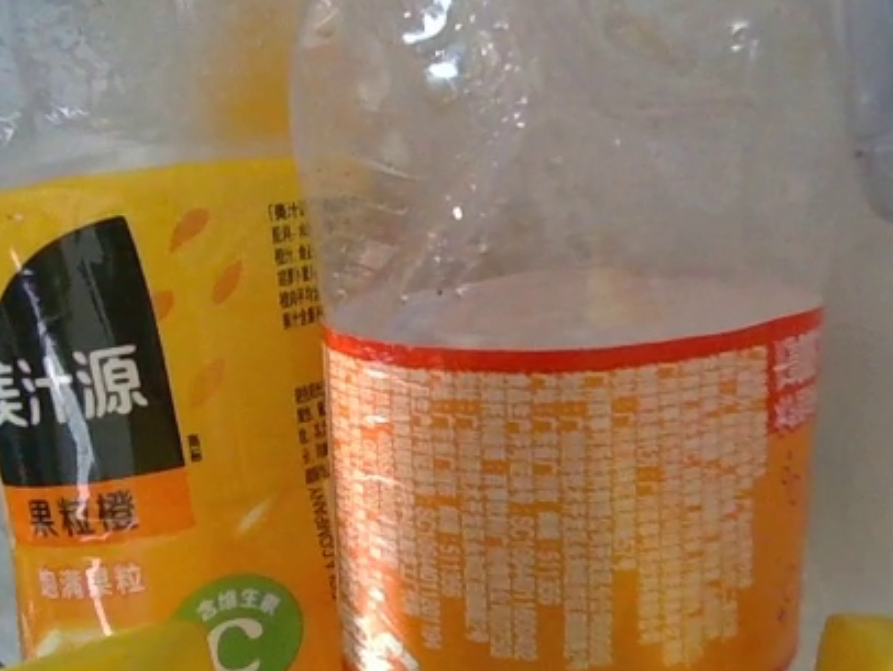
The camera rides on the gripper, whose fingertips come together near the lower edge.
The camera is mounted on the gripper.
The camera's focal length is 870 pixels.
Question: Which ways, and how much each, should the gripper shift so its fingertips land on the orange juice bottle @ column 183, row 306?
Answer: left 0.040m, up 0.030m and forward 0.028m

